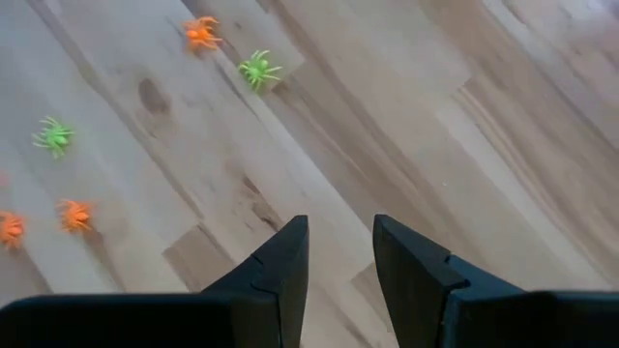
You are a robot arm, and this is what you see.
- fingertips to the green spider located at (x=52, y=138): 27 cm.
